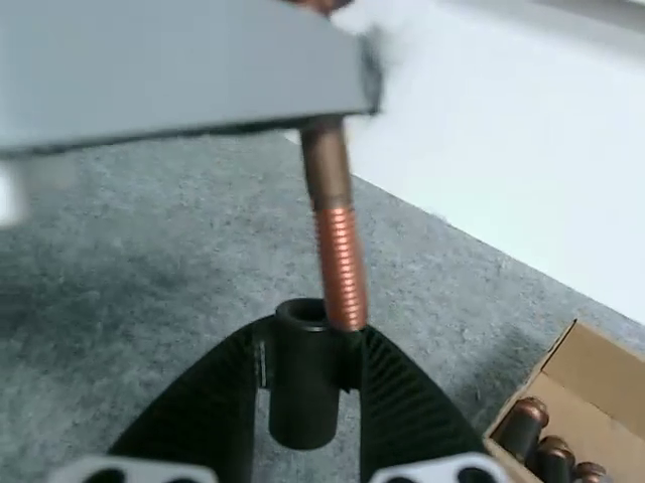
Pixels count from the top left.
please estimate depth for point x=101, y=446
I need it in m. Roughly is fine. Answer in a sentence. The estimated depth of point x=101, y=446 from the camera is 0.21 m.
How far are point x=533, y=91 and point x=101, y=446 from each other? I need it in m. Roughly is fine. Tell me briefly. Straight-line distance, point x=533, y=91 to point x=101, y=446: 0.42 m.
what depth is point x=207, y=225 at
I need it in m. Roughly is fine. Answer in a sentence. The range from the camera to point x=207, y=225 is 0.37 m.
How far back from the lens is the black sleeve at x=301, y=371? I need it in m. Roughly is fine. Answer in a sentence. The camera sees the black sleeve at x=301, y=371 at a depth of 0.12 m.
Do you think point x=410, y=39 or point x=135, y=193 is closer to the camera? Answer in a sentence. Comparing how far point x=410, y=39 and point x=135, y=193 are from the camera, the nearer is point x=135, y=193.
